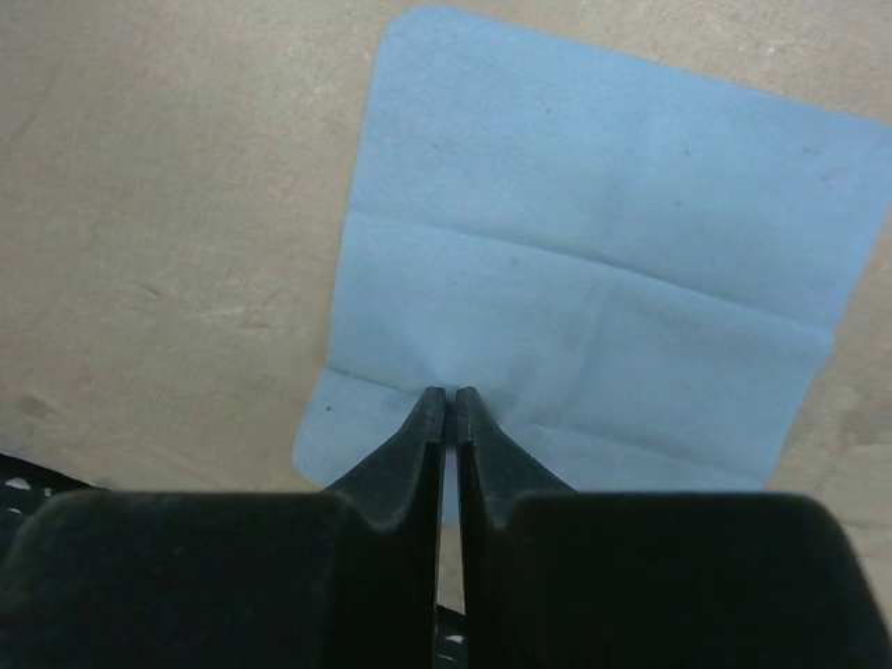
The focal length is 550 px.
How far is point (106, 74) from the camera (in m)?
0.132
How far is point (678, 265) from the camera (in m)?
0.144
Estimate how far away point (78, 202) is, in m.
0.140
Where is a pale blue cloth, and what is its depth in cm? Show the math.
Location: (600, 266)
Opposite edges: (342, 237), (833, 340)
Apparent size = sqrt((833 - 342)**2 + (340 - 237)**2) = 502 px
True size ~ 13.6 cm
Distance from the camera = focal length * true size / apparent size = 550 * 13.6 / 502 = 14.9 cm
